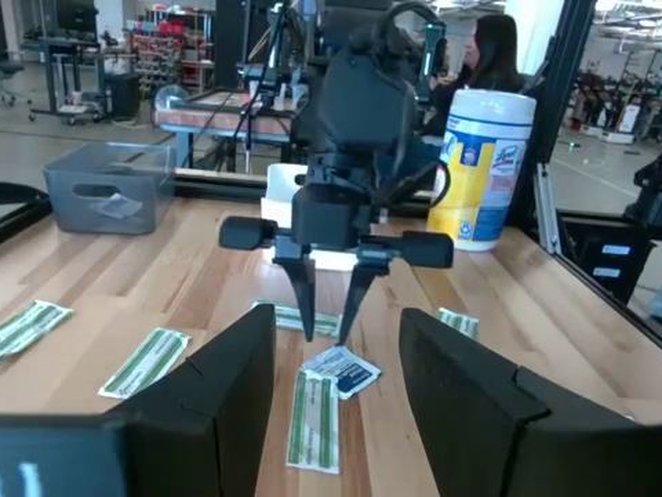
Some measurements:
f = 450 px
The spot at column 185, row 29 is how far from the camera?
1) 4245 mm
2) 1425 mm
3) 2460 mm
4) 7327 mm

1) 4245 mm

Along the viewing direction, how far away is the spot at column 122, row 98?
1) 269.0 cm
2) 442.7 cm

2) 442.7 cm

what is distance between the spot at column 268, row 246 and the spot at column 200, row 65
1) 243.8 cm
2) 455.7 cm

2) 455.7 cm

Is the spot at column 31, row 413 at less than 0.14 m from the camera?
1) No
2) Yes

1) No

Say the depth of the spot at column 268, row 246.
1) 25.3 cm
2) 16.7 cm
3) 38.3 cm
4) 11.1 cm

3) 38.3 cm

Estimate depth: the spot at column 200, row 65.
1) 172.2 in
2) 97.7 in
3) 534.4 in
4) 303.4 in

1) 172.2 in

